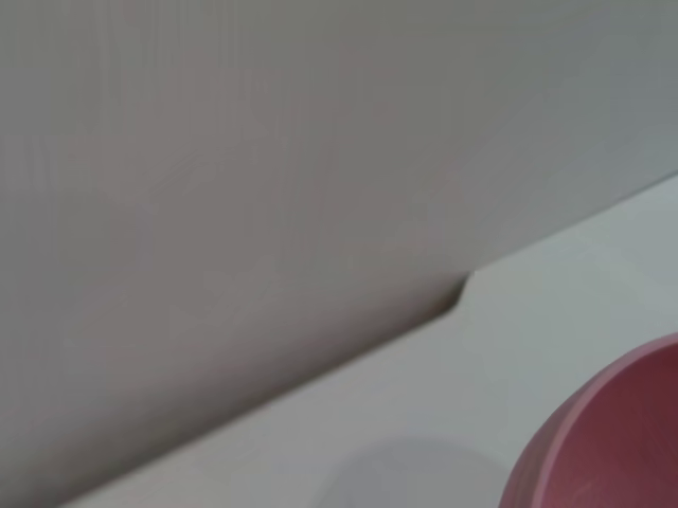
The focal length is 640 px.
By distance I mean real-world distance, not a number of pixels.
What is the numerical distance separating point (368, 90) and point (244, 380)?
0.644 feet

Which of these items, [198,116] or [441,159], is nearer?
[198,116]

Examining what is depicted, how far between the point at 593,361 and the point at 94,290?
1.072ft

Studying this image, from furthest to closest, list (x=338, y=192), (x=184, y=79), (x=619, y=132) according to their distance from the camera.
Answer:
(x=619, y=132) → (x=338, y=192) → (x=184, y=79)

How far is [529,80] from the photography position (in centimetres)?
38.6

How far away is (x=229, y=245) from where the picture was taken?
12.55 inches

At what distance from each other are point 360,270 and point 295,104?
14.4cm

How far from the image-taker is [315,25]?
0.883ft

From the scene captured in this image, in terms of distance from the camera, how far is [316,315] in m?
0.406

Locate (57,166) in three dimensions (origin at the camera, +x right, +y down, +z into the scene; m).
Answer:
(-0.101, -0.033, 0.240)

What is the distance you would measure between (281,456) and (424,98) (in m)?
0.211

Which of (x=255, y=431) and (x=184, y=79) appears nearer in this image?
(x=184, y=79)

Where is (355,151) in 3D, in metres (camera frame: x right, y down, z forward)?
(0.012, -0.054, 0.331)

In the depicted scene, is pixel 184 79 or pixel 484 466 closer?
pixel 184 79

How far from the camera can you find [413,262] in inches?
17.26

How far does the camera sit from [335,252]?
0.376 meters

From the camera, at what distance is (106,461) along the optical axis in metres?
0.370

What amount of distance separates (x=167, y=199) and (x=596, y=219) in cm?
41.7

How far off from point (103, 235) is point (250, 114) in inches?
3.15

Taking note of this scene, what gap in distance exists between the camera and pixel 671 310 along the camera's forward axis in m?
0.489

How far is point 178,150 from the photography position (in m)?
0.267

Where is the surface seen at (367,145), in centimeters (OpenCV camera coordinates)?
(1.8, -5.8, 33.4)

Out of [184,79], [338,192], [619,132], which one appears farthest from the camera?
[619,132]
